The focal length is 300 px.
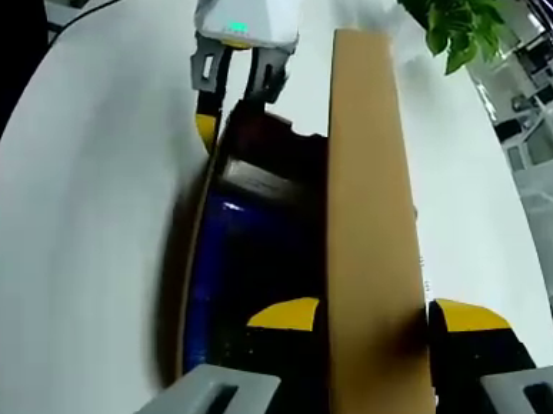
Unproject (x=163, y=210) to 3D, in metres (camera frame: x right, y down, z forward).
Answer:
(-0.122, 0.007, 0.307)

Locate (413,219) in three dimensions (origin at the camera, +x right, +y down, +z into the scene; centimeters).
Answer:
(5.8, 0.6, 11.9)

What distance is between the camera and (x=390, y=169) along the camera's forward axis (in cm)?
13.1

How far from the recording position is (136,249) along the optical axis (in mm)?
281

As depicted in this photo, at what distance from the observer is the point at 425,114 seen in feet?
2.04

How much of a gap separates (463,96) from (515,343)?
1021mm

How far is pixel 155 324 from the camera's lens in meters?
0.26

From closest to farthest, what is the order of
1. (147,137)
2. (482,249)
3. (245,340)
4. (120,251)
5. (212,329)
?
1. (245,340)
2. (212,329)
3. (120,251)
4. (147,137)
5. (482,249)

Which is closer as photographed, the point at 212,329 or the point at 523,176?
the point at 212,329

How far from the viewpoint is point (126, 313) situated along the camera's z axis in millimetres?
253

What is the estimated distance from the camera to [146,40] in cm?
36.4

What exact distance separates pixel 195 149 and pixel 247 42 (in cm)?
20.1

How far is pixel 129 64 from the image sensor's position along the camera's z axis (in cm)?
34.0

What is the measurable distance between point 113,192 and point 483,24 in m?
0.73

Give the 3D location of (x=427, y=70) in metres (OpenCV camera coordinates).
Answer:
(0.435, -0.406, 0.744)

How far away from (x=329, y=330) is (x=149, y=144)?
0.30m

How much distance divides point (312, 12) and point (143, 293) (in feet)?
2.09

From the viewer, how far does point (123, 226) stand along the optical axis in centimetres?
28.2

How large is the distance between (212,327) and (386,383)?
0.568 feet

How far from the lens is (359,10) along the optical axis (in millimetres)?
699

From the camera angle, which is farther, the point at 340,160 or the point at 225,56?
the point at 225,56

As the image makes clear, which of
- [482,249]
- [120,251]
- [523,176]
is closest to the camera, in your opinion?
[120,251]

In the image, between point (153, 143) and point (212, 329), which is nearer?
point (212, 329)
